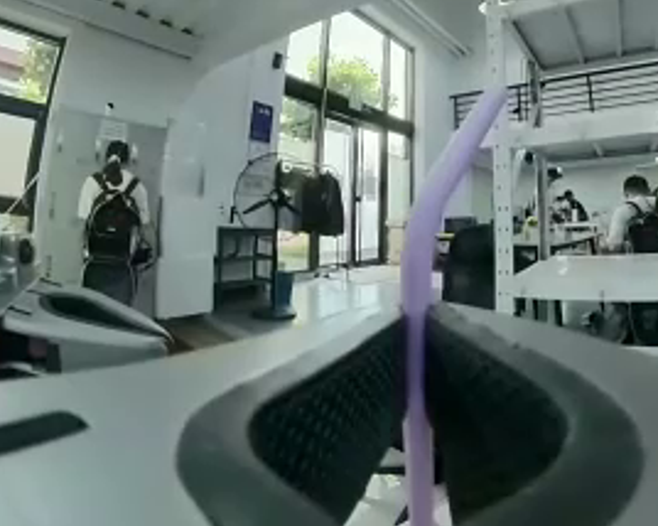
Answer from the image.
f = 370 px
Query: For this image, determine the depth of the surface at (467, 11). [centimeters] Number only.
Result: 512.8
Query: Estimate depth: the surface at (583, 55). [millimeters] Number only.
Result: 1047
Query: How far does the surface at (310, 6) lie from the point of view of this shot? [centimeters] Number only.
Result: 216.2
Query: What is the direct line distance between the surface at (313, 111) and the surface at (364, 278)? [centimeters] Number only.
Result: 230.6
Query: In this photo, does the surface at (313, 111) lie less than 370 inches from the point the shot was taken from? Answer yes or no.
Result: yes
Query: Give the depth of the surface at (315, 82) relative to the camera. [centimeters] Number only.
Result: 459.3
